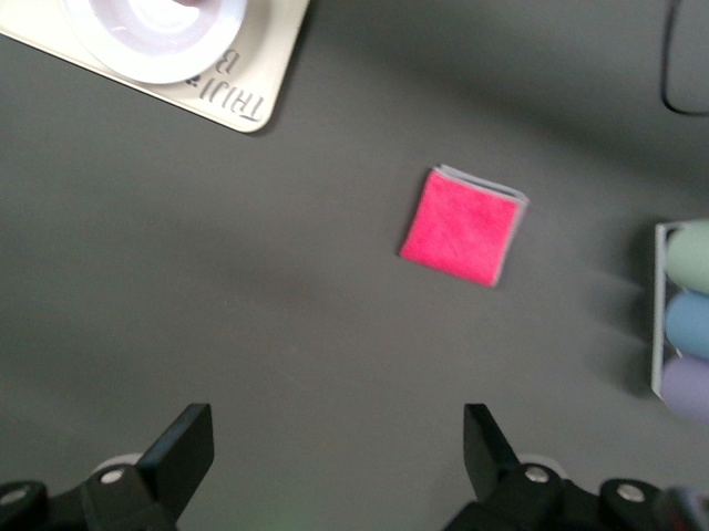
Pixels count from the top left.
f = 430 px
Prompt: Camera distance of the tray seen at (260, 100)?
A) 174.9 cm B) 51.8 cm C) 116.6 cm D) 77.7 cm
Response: B

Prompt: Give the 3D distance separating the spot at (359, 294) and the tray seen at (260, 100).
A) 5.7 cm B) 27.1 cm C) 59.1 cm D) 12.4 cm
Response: B

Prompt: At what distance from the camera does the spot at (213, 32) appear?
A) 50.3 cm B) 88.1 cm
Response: A

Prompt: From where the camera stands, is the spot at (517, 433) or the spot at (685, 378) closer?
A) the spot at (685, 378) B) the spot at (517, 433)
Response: A

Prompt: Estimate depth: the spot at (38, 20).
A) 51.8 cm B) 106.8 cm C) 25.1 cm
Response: A

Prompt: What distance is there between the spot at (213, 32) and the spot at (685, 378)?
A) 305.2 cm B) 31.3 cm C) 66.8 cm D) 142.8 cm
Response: C

